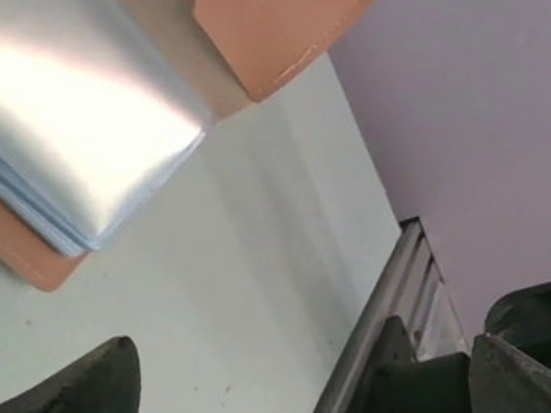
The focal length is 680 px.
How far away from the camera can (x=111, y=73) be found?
21.2 centimetres

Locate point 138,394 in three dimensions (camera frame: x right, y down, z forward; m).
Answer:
(-0.030, 0.041, 0.148)

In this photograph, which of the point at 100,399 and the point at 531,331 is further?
the point at 531,331

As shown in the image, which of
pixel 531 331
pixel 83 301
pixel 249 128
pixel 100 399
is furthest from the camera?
pixel 249 128

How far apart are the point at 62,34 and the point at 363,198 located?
417 mm

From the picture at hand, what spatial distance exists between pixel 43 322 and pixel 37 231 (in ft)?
0.12

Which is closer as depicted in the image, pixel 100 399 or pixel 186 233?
pixel 100 399

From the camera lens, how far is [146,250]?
29.5cm

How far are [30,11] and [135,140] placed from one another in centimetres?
4.6

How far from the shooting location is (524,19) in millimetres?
644

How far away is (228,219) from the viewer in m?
0.37

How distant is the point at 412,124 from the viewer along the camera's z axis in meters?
0.71

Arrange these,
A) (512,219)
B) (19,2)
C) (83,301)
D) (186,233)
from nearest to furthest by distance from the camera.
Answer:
(19,2) < (83,301) < (186,233) < (512,219)

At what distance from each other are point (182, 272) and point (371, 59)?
17.63 inches

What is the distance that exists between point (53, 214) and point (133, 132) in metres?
0.04

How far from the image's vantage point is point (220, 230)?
0.36 meters

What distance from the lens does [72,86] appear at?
0.20 metres

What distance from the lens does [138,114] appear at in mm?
218

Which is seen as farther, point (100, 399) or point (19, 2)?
point (19, 2)

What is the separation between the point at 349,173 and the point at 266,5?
36.0cm

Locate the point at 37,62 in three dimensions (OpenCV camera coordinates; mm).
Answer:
(-66, -40, 197)

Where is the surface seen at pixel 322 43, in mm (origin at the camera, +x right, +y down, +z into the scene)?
(16, -56, 241)

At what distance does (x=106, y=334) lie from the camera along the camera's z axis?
0.26 metres
